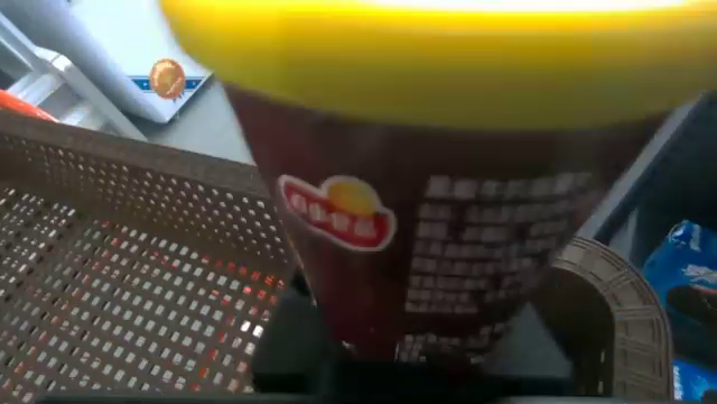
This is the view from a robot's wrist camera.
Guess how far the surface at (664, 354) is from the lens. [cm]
Roughly 13.1 cm.
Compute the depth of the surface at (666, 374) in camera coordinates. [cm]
Roughly 12.9 cm.
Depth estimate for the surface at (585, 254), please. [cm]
Roughly 15.8 cm.
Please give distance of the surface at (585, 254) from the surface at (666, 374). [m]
Roughly 0.049 m.
